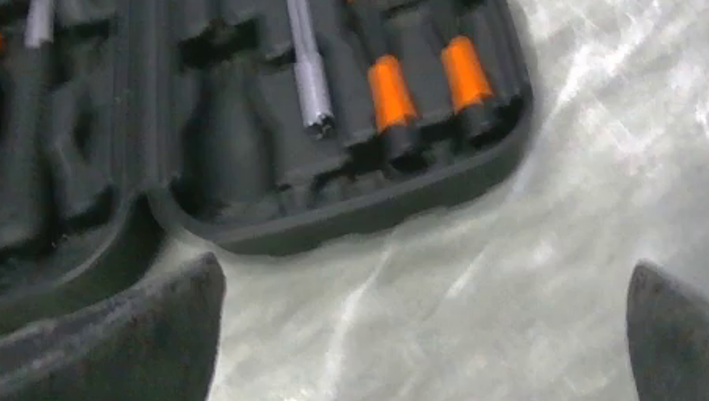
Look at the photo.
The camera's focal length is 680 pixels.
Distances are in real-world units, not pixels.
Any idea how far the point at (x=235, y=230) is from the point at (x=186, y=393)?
about 10.9 centimeters
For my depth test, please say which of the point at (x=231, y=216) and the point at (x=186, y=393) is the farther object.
the point at (x=231, y=216)
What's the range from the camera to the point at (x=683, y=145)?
about 24.9 centimeters
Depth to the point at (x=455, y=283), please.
about 24.2 centimeters
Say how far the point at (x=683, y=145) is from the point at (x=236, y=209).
about 17.5 centimeters
